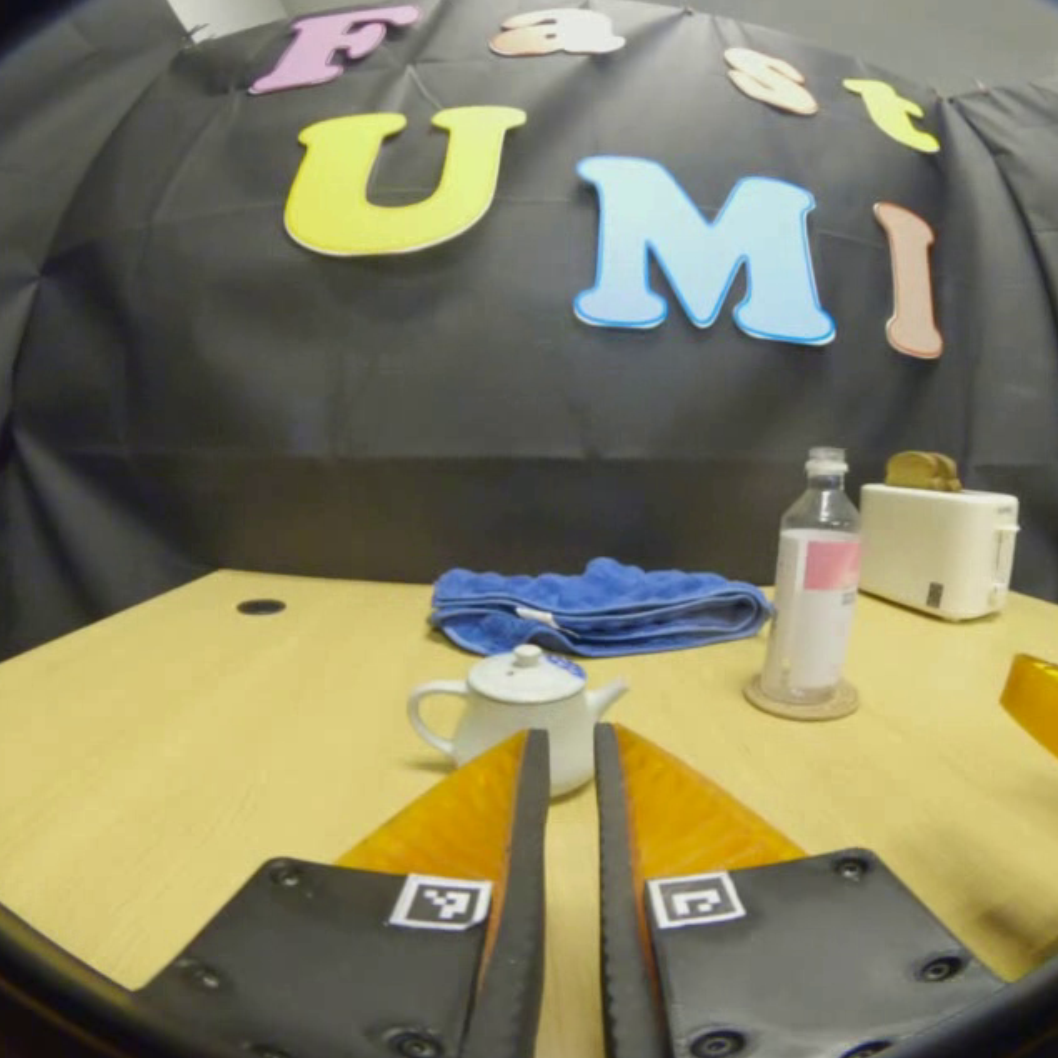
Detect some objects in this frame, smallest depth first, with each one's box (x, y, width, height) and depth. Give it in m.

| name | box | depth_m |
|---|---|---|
| white teapot | [408, 645, 220, 153] | 0.247 |
| clear plastic bottle | [758, 447, 102, 258] | 0.335 |
| blue towel | [430, 558, 341, 100] | 0.496 |
| white toaster | [860, 483, 158, 137] | 0.503 |
| colorful letter | [285, 107, 242, 150] | 0.600 |
| colorful letter | [575, 157, 260, 188] | 0.660 |
| colorful letter | [873, 202, 72, 158] | 0.663 |

